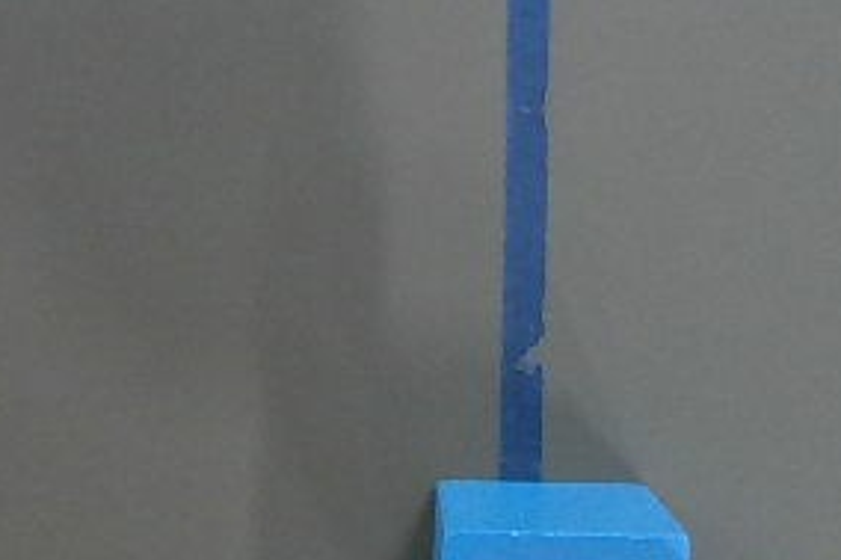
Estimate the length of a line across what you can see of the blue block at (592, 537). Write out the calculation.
Physical size ≈ 4.8 cm
Opposite edges: (436, 537), (688, 537)
Size in pixels = 688 - 436 = 252 px
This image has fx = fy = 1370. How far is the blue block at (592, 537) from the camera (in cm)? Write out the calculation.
Depth = focal length · physical size / size in pixels = 1370 · 4.8 / 252 = 26.1 cm
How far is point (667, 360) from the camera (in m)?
0.31
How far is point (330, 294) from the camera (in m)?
0.31
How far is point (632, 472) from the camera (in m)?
0.31
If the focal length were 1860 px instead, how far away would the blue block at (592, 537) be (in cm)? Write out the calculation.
Depth = focal length · physical size / size in pixels = 1860 · 4.8 / 252 = 35.4 cm
